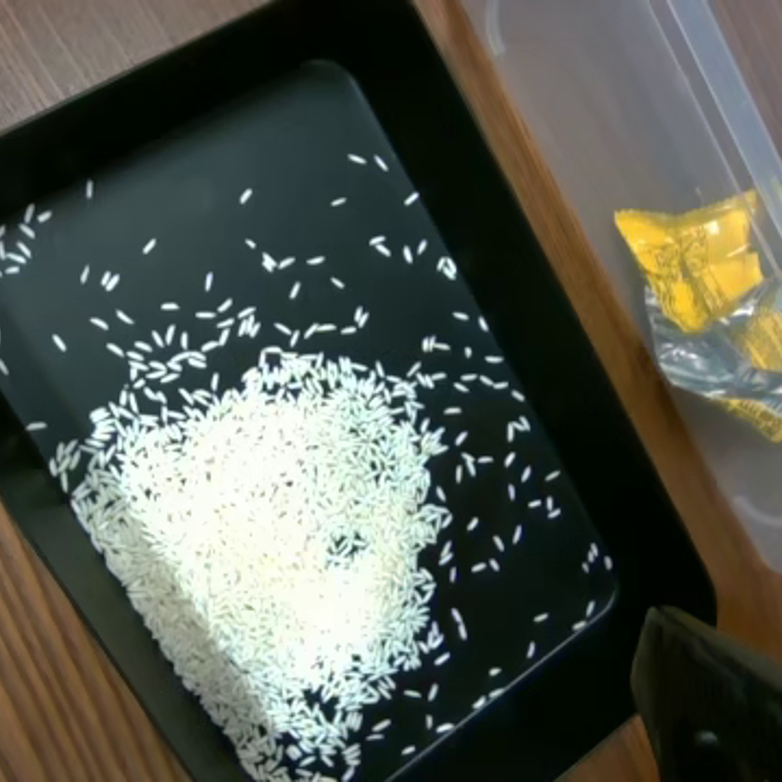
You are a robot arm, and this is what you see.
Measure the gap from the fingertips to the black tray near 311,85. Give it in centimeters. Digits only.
22
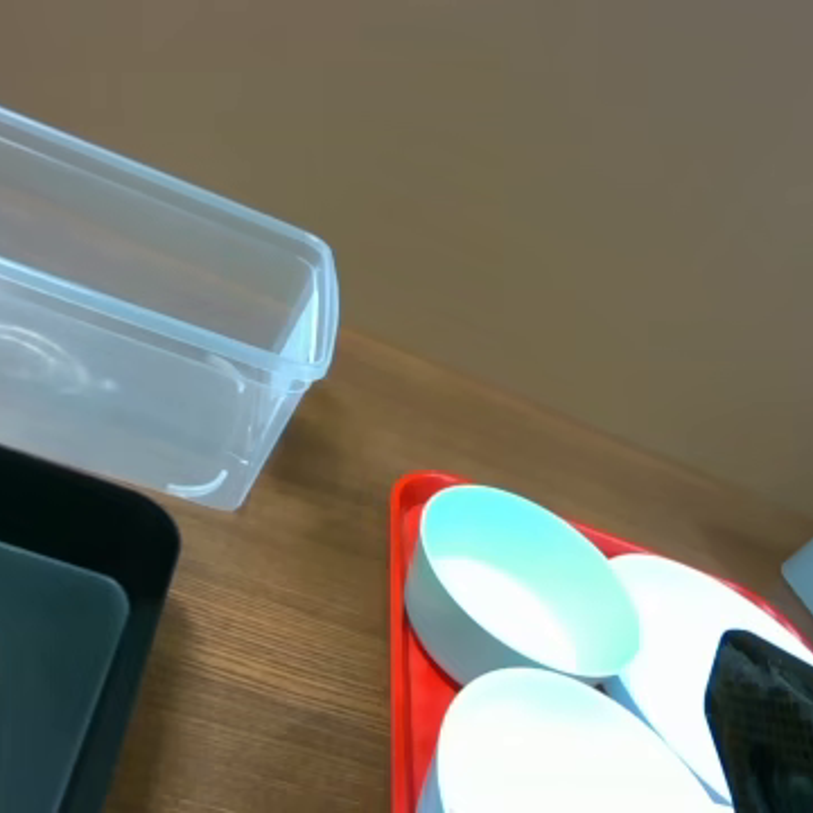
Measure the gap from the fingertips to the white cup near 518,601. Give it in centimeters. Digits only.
32
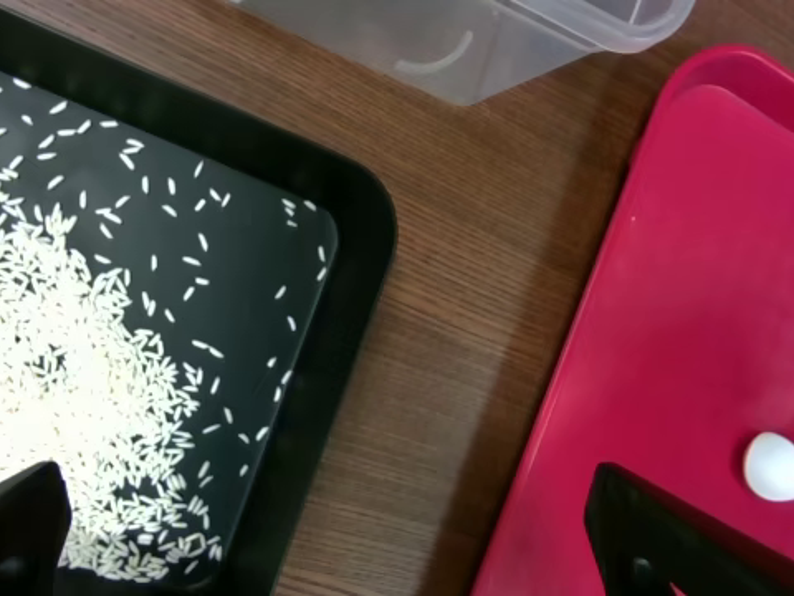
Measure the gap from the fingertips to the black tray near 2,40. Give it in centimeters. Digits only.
17
